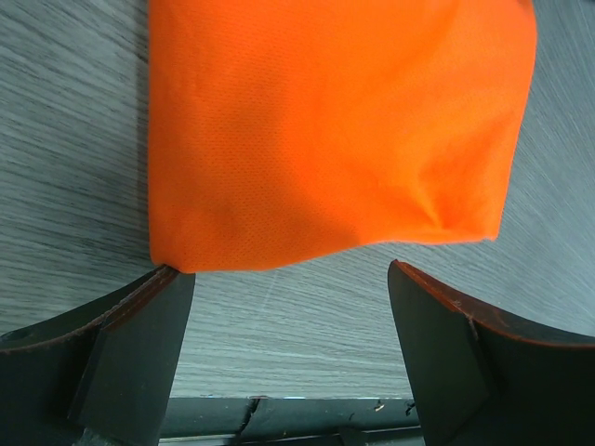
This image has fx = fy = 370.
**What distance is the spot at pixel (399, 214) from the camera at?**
About 17.7 cm

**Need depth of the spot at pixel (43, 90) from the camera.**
About 10.9 cm

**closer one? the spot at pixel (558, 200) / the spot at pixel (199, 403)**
The spot at pixel (199, 403)

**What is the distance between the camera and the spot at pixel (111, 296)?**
About 10.0 cm

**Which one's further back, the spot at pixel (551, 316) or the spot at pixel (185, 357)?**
The spot at pixel (551, 316)

